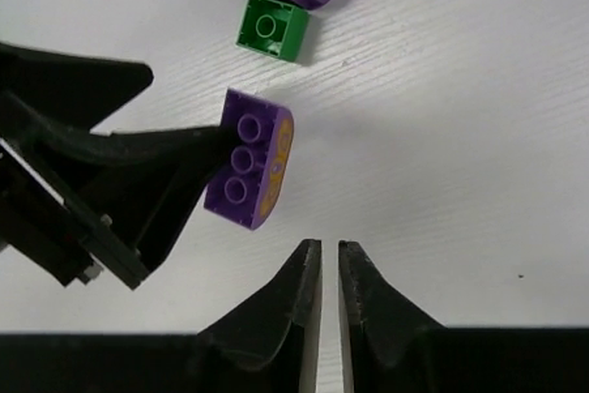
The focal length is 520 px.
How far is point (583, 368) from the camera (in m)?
0.032
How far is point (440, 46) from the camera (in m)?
0.283
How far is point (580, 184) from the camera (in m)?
0.261
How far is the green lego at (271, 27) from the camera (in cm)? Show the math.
Physical span ≈ 3.6 cm
Edge pixels: (245, 19), (304, 37)
Span in the image = √((304 - 245)² + (37 - 19)²) = 62 px
Depth = focal length × physical span / span in the image = 520 × 3.6 / 62 = 30.2 cm
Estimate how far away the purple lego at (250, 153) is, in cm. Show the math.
Physical span ≈ 5.9 cm
Edge pixels: (237, 222), (262, 99)
Span in the image = √((262 - 237)² + (222 - 99)²) = 126 px
Depth = focal length × physical span / span in the image = 520 × 5.9 / 126 = 24.3 cm
